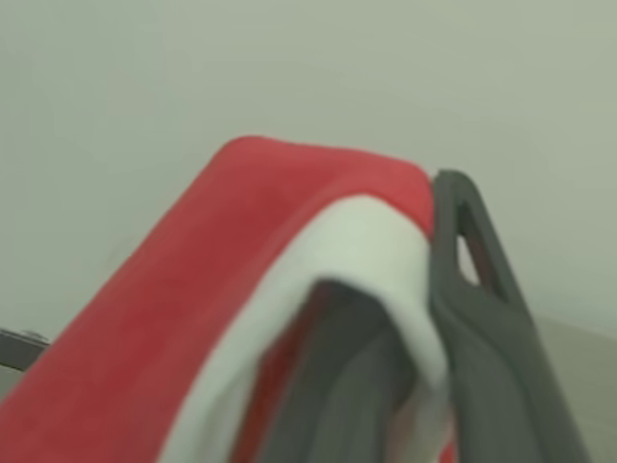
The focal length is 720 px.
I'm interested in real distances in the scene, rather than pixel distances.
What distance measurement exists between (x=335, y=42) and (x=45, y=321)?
40.8 cm

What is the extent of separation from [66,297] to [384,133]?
353 millimetres

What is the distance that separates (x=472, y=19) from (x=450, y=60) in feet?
0.111

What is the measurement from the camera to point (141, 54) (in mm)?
560

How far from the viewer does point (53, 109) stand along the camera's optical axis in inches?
23.80

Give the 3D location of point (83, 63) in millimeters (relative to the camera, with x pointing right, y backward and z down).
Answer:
(-173, -575, -132)

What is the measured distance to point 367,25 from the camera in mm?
505

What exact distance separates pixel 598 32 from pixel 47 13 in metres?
0.409

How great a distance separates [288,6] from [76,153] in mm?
230

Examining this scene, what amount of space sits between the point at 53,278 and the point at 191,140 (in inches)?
8.43

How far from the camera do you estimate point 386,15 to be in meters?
0.498

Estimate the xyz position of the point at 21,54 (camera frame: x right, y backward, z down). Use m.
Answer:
(-0.224, -0.583, -0.140)

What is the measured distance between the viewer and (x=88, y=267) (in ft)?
2.242

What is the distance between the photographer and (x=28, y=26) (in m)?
0.569

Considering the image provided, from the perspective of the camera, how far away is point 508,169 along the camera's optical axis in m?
0.538

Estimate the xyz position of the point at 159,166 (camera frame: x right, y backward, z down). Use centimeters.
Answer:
(-12.0, -61.0, -5.4)

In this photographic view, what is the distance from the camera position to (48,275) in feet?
2.297

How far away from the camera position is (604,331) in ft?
1.953
